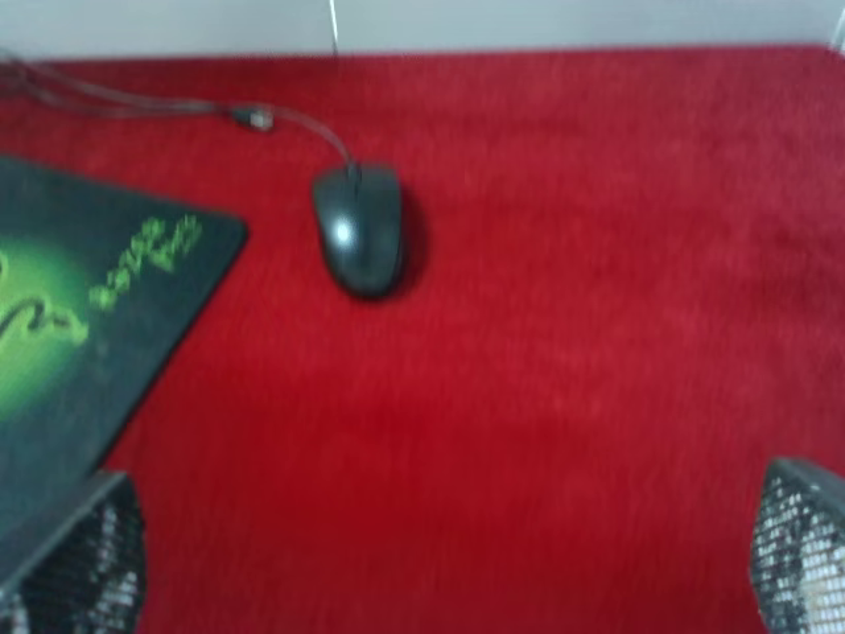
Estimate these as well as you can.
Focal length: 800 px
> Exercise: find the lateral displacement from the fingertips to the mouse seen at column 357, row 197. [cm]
3.3 cm left.
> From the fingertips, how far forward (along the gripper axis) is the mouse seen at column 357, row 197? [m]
~0.391 m.
